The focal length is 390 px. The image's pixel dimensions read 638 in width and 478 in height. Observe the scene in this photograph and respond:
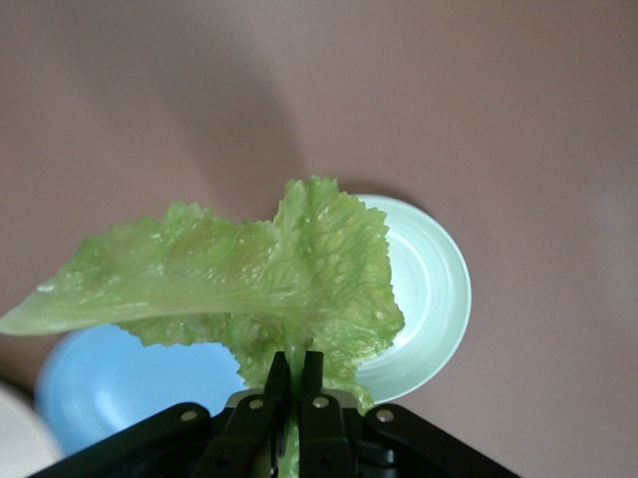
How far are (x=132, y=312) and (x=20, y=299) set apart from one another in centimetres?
29.4

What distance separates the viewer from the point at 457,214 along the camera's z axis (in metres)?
0.35

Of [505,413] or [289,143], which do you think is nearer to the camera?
[289,143]

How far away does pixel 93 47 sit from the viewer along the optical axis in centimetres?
29.9

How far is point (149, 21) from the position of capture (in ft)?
0.98

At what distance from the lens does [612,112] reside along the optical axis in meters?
0.34

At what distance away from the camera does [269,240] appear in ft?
0.47

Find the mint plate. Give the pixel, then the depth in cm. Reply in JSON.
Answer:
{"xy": [430, 290], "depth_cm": 35.2}

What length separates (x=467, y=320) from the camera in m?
0.35

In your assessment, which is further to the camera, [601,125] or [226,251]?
[601,125]

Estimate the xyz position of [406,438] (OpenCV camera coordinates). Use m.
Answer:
(0.022, 0.052, 0.102)

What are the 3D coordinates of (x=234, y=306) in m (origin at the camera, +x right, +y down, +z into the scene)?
(-0.031, 0.022, 0.137)

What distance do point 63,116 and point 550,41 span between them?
40.5cm

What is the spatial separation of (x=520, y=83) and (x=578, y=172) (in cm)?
9.9

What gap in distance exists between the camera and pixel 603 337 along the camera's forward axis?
38.9 centimetres

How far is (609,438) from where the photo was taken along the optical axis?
42.2 cm

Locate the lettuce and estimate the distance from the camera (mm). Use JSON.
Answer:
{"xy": [248, 280], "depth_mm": 138}

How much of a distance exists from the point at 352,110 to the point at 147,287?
242 mm

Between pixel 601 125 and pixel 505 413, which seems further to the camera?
pixel 505 413
